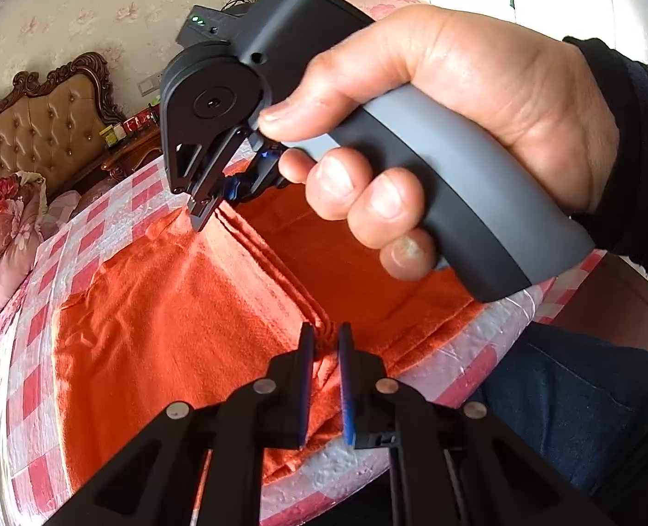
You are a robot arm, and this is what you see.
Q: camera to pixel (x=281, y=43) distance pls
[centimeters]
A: ~7.6 centimetres
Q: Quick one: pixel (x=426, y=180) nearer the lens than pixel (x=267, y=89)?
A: Yes
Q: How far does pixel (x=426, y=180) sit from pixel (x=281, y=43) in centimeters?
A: ~6.9 centimetres
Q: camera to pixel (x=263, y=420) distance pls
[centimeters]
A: ~6.7 centimetres
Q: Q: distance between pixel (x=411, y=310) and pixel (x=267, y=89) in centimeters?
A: ~12.9 centimetres
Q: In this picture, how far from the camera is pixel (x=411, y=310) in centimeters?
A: ~14.8 centimetres
